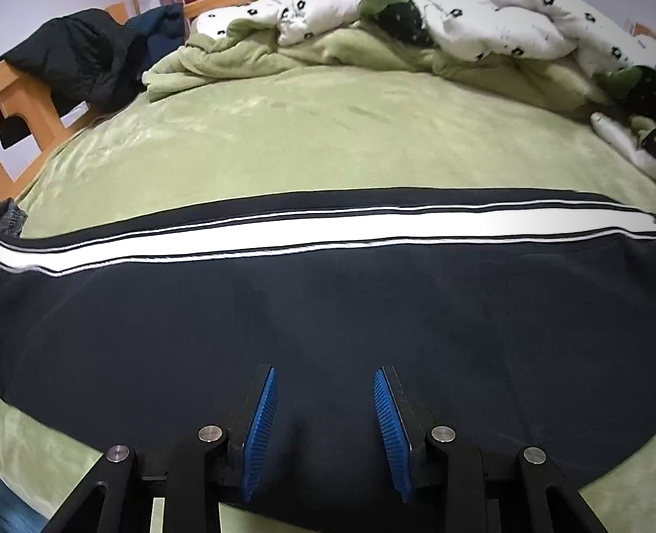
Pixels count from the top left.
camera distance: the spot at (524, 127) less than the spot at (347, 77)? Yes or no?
Yes
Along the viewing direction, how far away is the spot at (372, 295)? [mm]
The camera is 210 mm from the spot at (372, 295).
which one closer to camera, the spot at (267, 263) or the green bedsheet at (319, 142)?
The spot at (267, 263) is nearer the lens.
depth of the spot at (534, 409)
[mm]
Close to 151 mm.
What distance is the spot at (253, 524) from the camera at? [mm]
The camera is 135 mm from the spot at (253, 524).
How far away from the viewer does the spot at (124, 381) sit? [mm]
That's 175 mm.
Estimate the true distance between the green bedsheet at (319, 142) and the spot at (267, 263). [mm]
Around 222 mm, point to point.
